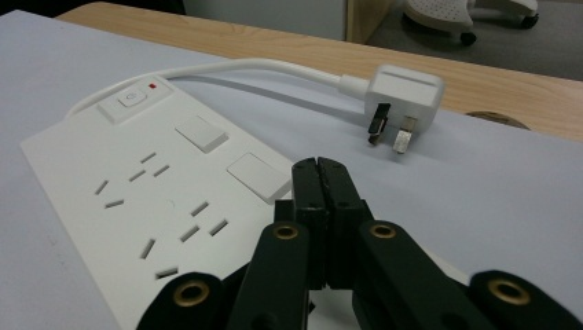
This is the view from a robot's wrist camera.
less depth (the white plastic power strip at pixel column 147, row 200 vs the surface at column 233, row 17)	The white plastic power strip at pixel column 147, row 200
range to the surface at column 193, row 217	116 mm
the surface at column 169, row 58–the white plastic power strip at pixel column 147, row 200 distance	179 mm
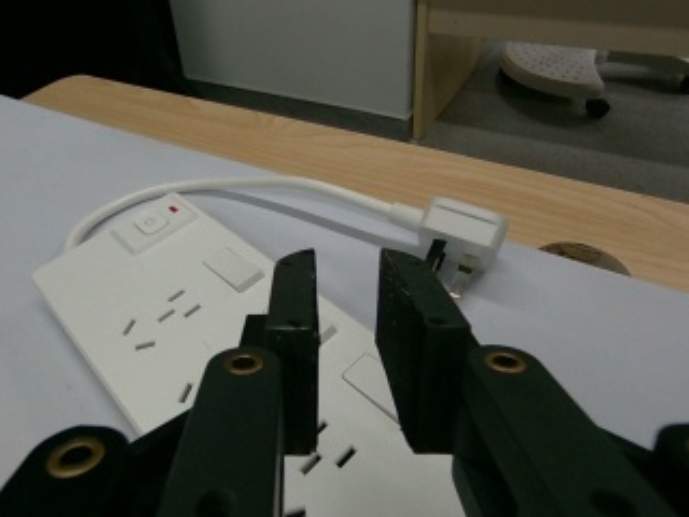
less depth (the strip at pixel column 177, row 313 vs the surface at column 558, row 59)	The strip at pixel column 177, row 313
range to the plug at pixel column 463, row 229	207 mm
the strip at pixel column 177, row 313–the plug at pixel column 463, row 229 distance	127 mm
